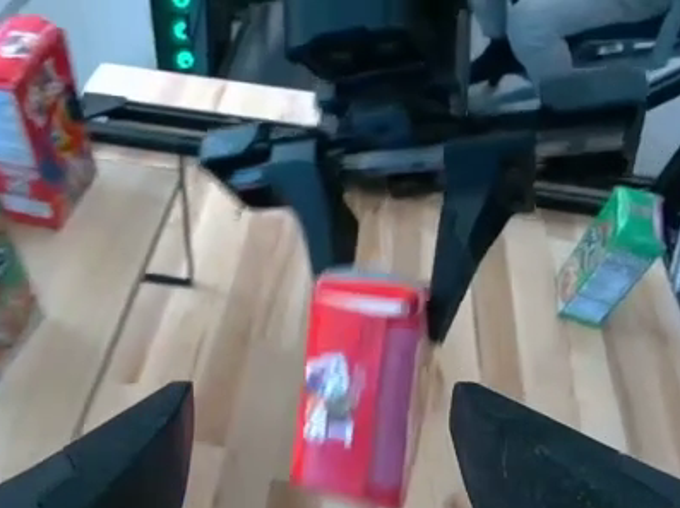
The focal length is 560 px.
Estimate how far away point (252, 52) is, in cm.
233.3
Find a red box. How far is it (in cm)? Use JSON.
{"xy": [369, 322], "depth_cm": 17.7}
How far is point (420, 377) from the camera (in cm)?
19.2
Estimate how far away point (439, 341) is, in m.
0.216
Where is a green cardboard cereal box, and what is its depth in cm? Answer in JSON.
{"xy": [620, 247], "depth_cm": 50.1}
